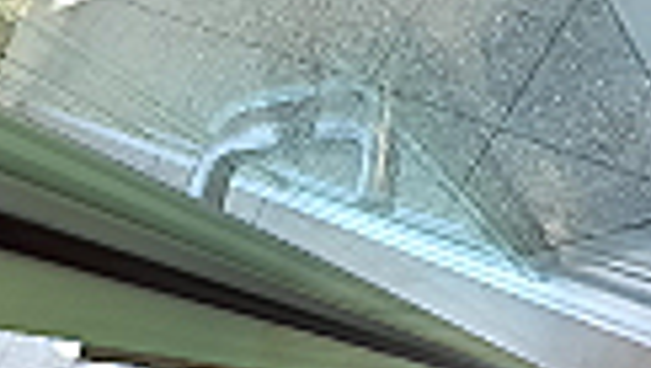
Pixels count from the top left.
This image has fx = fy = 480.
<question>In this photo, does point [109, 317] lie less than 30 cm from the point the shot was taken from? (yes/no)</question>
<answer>yes</answer>
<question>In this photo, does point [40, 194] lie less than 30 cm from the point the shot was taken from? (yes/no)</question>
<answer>yes</answer>
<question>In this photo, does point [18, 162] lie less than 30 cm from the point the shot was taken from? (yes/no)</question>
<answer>yes</answer>
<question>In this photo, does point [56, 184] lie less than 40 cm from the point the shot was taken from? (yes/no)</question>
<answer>yes</answer>
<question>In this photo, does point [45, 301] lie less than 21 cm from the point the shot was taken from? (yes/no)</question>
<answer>yes</answer>
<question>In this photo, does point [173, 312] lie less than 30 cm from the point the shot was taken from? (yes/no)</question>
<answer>yes</answer>
